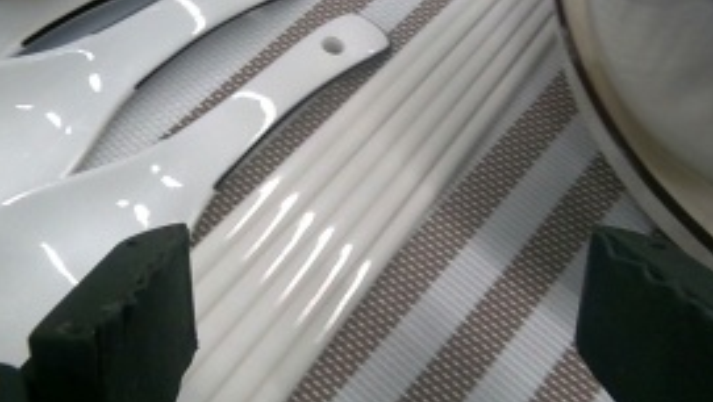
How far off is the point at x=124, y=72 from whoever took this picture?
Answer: 147 millimetres.
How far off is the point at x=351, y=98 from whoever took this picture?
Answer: 156 millimetres.
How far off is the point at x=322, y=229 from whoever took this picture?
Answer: 141 millimetres.
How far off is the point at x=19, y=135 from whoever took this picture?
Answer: 139 millimetres.
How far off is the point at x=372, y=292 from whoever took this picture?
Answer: 139 millimetres.
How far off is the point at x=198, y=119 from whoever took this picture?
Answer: 155 millimetres.
